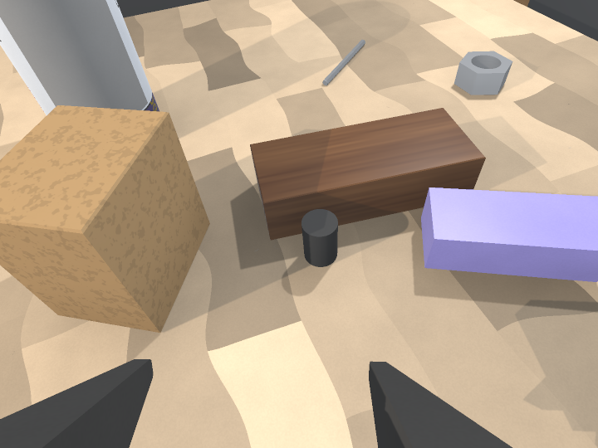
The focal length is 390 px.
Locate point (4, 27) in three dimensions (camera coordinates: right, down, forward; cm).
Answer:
(-14.5, -9.6, 18.9)

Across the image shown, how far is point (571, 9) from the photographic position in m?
0.548

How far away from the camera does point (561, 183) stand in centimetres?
22.0

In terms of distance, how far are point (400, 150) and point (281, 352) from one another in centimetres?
11.8

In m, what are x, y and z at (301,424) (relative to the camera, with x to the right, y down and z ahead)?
(0.001, 0.077, 0.148)

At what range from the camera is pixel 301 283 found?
188mm

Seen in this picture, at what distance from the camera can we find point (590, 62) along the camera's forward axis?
30.1cm

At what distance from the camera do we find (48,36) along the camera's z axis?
0.193m

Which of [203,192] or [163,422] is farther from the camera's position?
[203,192]

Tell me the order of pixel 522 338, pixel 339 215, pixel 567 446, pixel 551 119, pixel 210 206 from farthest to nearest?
pixel 551 119 → pixel 210 206 → pixel 339 215 → pixel 522 338 → pixel 567 446

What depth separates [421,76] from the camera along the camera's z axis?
0.304 metres

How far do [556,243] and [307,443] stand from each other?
0.433ft

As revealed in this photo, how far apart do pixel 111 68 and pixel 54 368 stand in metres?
0.160

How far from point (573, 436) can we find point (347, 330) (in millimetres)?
89

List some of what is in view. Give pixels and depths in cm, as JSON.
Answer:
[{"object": "nut", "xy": [481, 77], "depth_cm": 27.2}, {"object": "cap", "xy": [320, 237], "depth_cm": 17.5}, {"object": "block", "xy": [363, 169], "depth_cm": 19.5}, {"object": "can", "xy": [75, 54], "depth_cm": 20.3}, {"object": "box", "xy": [101, 215], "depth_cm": 12.8}]

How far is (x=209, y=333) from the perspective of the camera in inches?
6.87

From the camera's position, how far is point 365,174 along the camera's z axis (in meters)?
0.192

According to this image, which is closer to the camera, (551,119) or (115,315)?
(115,315)
